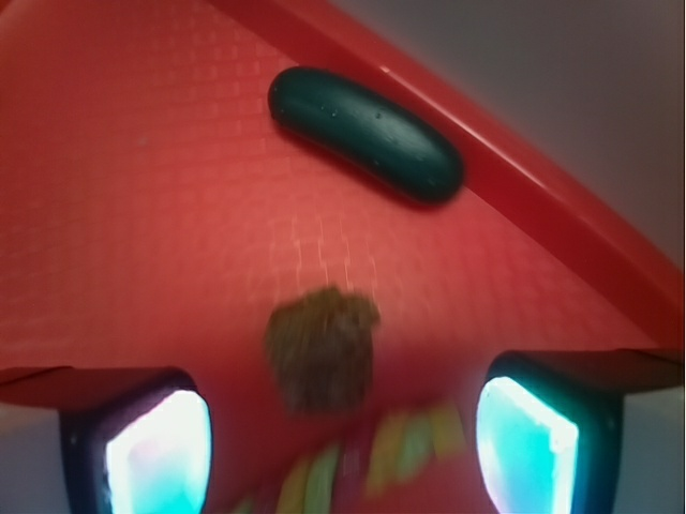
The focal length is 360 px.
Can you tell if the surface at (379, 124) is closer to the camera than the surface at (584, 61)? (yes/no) Yes
